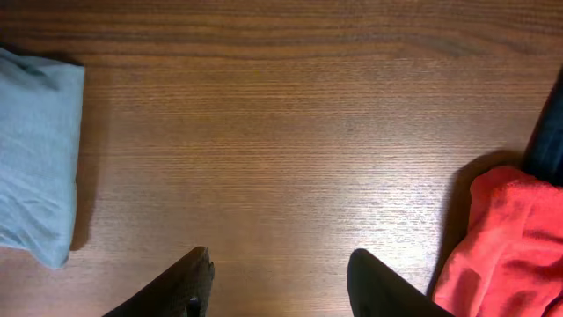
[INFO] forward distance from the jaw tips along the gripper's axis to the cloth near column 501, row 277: 10.0 cm
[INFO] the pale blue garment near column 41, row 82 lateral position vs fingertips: Left 16.7 cm
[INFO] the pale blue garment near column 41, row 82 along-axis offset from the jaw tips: 12.9 cm
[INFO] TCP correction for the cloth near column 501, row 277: Right 18.3 cm, then down 11.5 cm
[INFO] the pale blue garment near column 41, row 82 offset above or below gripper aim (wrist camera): Up 3.7 cm
